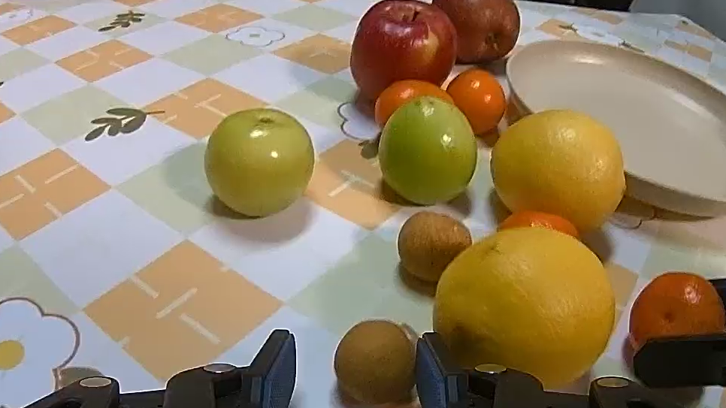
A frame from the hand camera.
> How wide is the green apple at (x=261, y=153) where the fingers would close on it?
4.5 cm.
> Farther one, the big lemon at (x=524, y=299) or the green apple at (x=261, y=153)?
The green apple.
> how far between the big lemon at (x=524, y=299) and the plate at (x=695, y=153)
25.4 cm.
